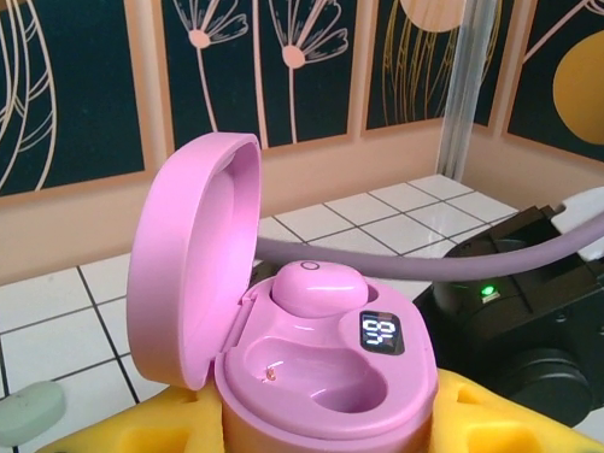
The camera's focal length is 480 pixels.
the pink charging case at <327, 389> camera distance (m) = 0.084
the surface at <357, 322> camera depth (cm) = 9.4
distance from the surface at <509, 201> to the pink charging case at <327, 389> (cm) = 92.8
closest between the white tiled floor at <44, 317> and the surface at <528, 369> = surface at <528, 369>
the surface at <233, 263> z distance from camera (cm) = 11.2
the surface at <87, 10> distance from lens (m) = 0.536
